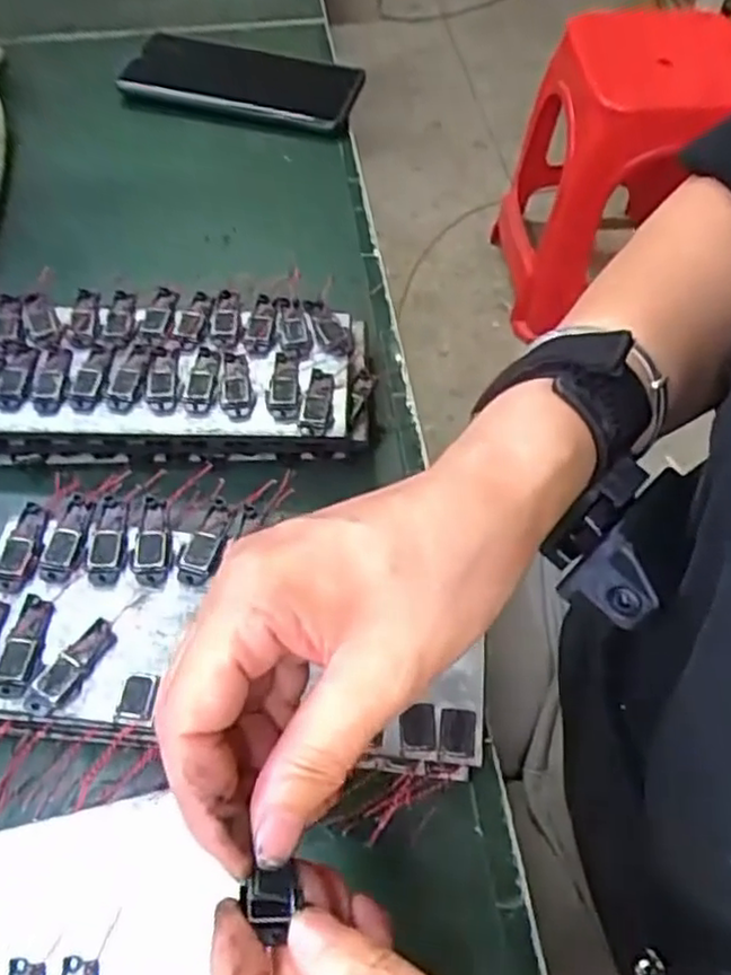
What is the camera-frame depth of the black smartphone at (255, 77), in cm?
54.3
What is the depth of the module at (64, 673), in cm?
28.9
